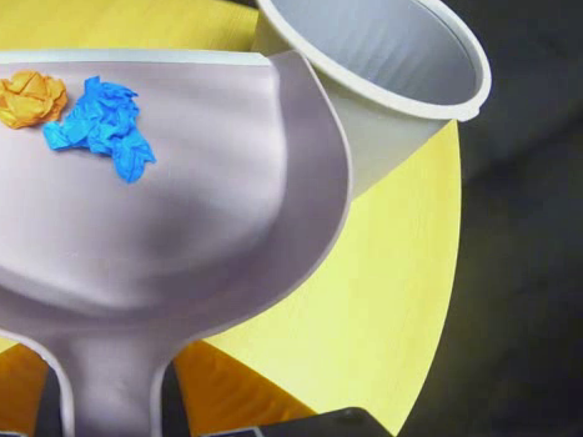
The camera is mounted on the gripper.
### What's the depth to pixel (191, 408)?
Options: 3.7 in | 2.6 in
3.7 in

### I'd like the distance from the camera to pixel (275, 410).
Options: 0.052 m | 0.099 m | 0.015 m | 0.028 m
0.099 m

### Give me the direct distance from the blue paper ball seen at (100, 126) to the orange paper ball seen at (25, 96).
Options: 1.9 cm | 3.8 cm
3.8 cm

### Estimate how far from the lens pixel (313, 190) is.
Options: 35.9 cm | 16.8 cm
16.8 cm

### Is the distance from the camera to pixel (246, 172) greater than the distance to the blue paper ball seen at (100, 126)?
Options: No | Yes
Yes

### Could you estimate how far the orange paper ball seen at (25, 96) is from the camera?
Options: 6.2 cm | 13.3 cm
13.3 cm

